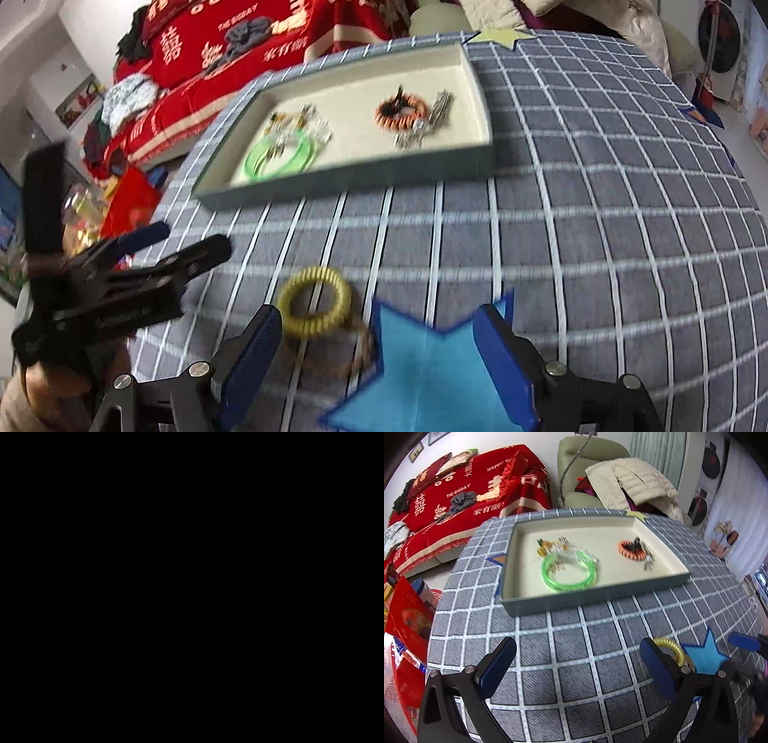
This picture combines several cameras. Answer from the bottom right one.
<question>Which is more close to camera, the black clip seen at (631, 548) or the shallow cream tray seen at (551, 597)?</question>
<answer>the shallow cream tray</answer>
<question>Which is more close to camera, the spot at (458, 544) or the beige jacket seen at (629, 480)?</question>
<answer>the beige jacket seen at (629, 480)</answer>
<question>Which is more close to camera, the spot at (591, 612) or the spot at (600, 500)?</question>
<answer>the spot at (591, 612)</answer>
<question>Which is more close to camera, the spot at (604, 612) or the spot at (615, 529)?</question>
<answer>the spot at (604, 612)</answer>
